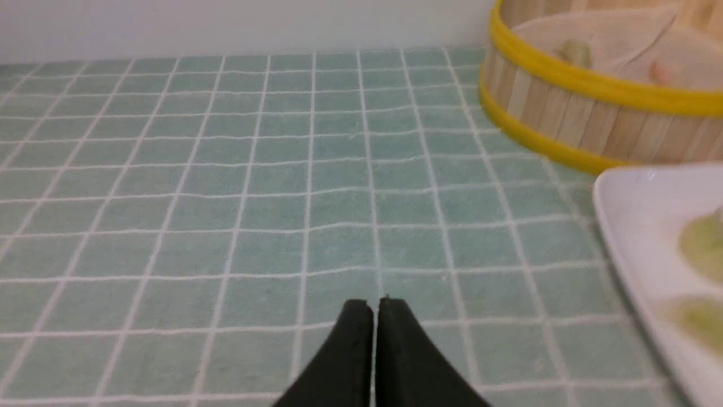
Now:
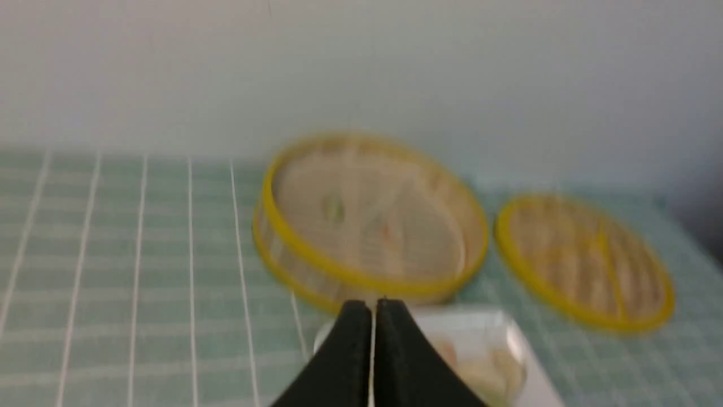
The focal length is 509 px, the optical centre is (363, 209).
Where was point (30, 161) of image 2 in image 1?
[253, 68]
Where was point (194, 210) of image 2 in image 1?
[411, 88]
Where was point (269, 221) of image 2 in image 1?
[503, 54]
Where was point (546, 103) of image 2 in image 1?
out of view
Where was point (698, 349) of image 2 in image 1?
out of view
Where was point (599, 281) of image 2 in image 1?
out of view
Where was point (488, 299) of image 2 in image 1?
out of view
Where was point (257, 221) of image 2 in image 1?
[484, 76]
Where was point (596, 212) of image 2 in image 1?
out of view
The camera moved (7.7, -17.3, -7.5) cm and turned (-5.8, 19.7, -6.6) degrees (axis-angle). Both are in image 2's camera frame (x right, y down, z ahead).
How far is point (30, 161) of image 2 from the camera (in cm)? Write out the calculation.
In image 1: (253, 68)
Lens distortion: small
Corrected for the turn = (253, 68) rotated by (5.8, -19.7, 6.6) degrees = (63, -41)
Disparity in y = -41 - 161 = -202 px
Pixels from centre = -41 - 209 = -250 px
Depth = (focal length × move down - pixels from centre × move ahead) / disparity = (509 × (-17.3) - (-250) × (-7.5)) / (-202) = (-8805.7 - 1875) / (-202) = -10680.7 / (-202) = 52.9 cm
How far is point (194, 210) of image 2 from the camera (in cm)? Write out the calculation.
In image 1: (411, 88)
Lens distortion: small
Corrected for the turn = (411, 88) rotated by (5.8, -19.7, 6.6) degrees = (250, 24)
Disparity in y = 24 - 210 = -186 px
Pixels from centre = 24 - 209 = -185 px
Depth = (focal length × move down - pixels from centre × move ahead) / disparity = (509 × (-17.3) - (-185) × (-7.5)) / (-186) = (-8805.7 - 1387.5) / (-186) = -10193.2 / (-186) = 54.8 cm
